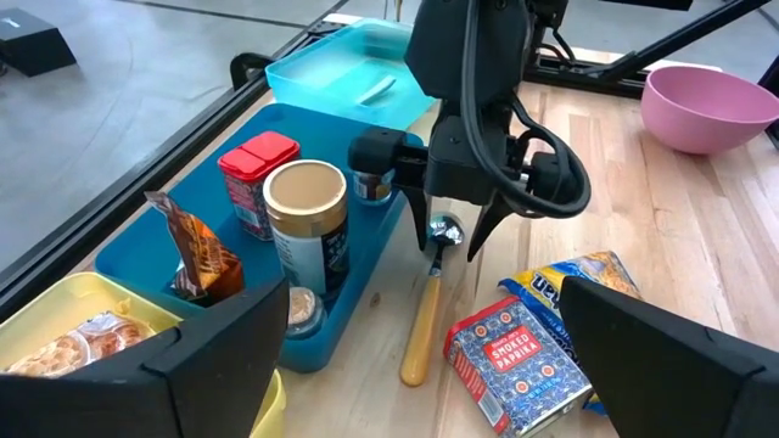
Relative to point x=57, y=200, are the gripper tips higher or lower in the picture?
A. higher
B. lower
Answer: B.
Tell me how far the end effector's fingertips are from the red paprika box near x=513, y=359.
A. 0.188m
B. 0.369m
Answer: A.
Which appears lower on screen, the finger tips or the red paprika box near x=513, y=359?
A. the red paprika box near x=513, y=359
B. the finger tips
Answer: A.
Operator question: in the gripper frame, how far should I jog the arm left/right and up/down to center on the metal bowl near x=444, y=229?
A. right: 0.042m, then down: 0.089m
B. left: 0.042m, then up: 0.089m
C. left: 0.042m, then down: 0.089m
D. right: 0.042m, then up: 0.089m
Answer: A.
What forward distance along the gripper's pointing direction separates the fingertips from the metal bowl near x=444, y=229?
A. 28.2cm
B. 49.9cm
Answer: A.
